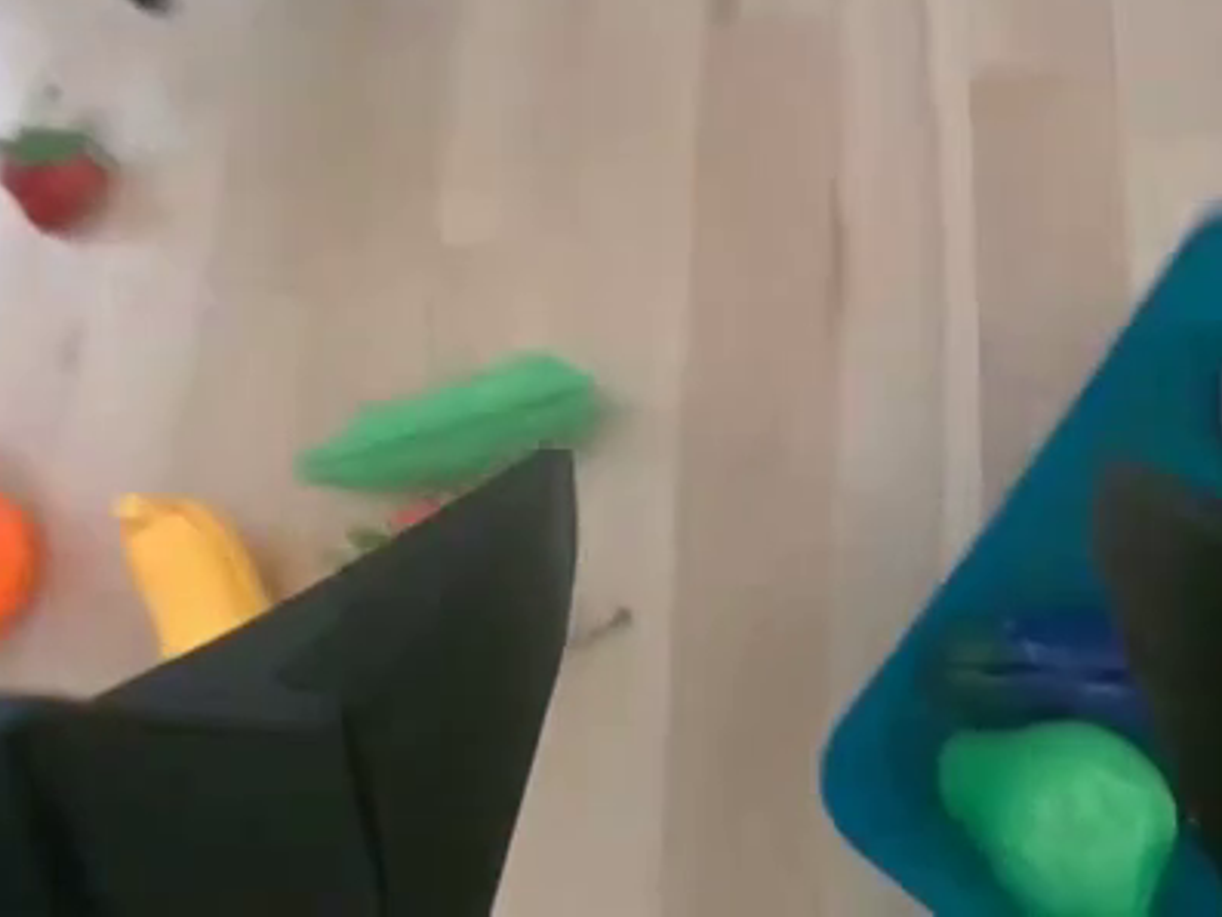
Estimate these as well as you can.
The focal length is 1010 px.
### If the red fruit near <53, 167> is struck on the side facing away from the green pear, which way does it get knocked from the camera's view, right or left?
right

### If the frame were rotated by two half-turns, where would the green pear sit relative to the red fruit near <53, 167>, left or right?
right

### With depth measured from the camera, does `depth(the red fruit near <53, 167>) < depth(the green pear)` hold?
no

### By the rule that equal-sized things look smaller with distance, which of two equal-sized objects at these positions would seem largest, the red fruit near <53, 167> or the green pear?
the green pear

